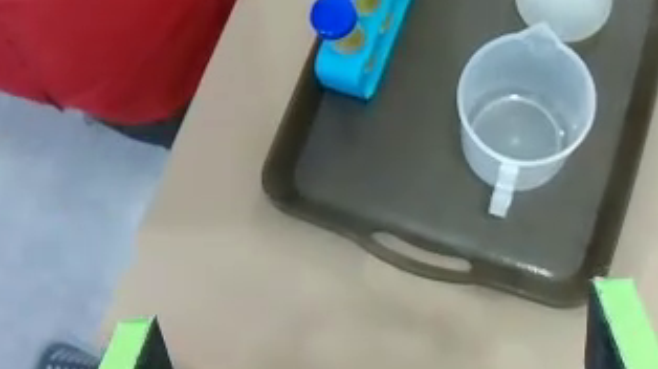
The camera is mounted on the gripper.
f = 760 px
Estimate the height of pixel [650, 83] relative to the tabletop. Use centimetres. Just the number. 2.7
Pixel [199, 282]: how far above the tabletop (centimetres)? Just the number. 0.0
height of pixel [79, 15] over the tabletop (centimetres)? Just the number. 6.8
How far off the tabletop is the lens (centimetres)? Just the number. 61.7
